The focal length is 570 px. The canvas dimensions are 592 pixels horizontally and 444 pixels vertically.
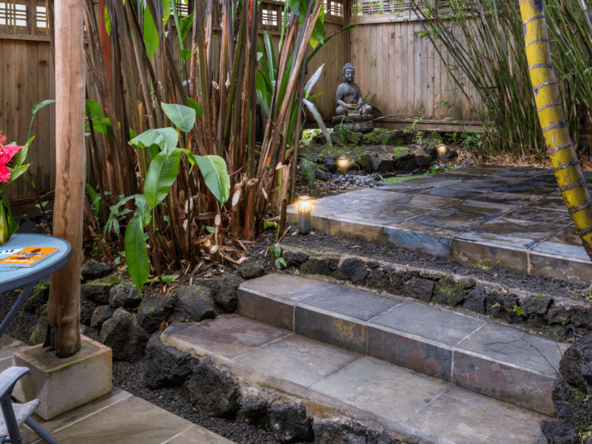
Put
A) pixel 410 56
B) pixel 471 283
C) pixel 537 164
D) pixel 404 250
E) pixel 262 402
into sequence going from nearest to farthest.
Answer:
pixel 262 402 → pixel 471 283 → pixel 404 250 → pixel 537 164 → pixel 410 56

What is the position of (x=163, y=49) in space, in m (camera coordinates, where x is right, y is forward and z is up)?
(-0.64, 2.76, 0.84)

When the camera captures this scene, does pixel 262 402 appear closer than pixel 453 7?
Yes

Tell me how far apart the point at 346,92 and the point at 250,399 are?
521cm

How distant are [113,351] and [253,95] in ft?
5.07

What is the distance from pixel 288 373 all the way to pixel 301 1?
196 centimetres

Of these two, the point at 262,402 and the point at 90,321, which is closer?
the point at 262,402

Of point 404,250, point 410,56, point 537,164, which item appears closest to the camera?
point 404,250

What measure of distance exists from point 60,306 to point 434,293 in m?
1.54

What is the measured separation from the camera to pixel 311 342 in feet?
7.92

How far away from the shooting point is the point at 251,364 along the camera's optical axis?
7.10ft

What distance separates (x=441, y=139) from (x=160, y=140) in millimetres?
4834

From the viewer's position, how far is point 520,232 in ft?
9.28

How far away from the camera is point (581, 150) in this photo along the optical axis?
5.18m

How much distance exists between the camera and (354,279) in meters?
2.78

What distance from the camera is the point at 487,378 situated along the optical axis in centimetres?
197

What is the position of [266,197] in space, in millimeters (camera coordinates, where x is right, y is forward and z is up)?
(-166, 3224, 140)

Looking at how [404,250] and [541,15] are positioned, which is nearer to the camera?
[541,15]

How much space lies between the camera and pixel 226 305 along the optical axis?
2725mm

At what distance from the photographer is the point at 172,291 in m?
2.78

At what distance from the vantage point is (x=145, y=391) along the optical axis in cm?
235

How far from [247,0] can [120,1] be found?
703mm

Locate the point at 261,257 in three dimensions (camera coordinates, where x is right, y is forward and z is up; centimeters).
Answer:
(-19, 305, -19)
